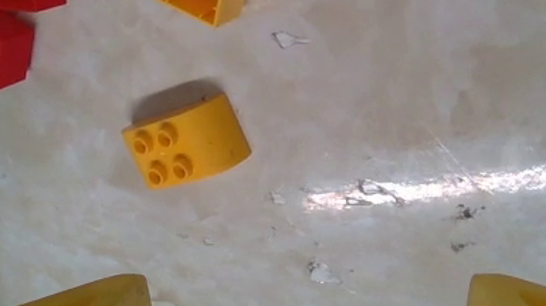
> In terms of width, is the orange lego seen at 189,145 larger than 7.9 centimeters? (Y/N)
N
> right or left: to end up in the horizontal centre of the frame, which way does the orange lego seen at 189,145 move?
Right
